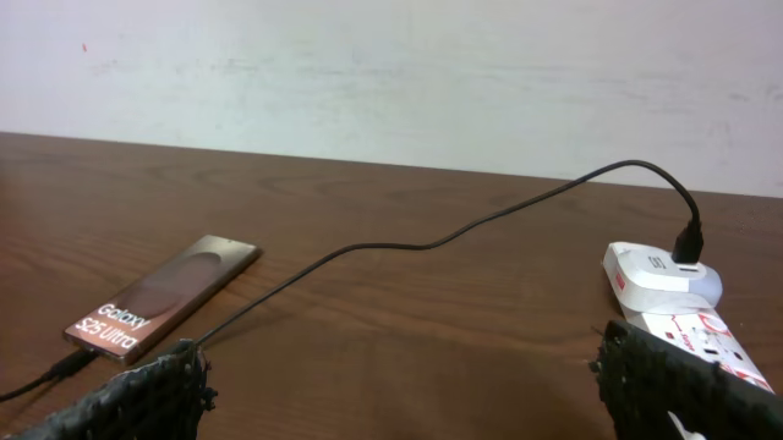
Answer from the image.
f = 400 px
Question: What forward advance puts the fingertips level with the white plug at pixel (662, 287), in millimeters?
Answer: 179 millimeters.

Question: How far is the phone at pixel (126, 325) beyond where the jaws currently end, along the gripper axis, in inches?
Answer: 7.2 inches.

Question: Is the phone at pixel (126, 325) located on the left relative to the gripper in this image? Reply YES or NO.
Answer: YES.

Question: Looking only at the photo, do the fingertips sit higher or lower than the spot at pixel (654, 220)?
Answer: Lower.

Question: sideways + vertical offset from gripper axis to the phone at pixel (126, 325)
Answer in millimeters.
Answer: Left 214 millimeters, down 142 millimeters.

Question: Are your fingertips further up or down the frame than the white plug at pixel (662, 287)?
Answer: Down.

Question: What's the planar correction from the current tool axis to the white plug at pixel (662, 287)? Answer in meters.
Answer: Right 0.207 meters, down 0.101 meters.

